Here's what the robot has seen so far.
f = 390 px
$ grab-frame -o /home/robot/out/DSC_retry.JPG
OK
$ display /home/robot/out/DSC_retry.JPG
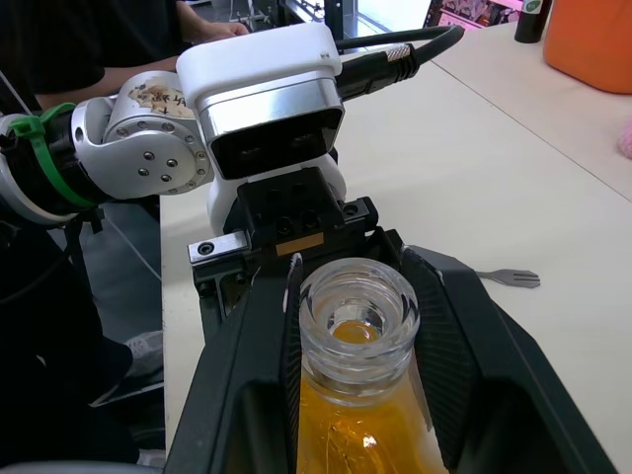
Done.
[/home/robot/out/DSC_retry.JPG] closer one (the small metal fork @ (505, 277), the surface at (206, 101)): surface at (206, 101)
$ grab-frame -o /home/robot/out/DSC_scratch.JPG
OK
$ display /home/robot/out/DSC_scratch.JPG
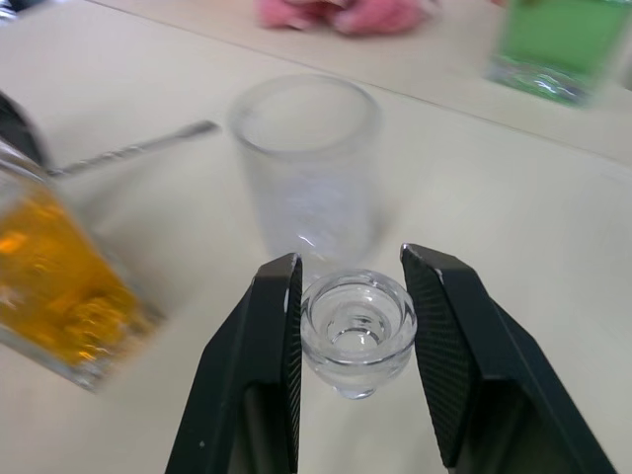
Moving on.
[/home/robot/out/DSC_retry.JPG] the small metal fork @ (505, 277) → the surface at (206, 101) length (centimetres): 25.3
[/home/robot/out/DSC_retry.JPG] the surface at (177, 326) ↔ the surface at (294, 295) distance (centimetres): 21.9
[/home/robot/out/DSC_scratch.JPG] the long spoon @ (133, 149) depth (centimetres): 33.0
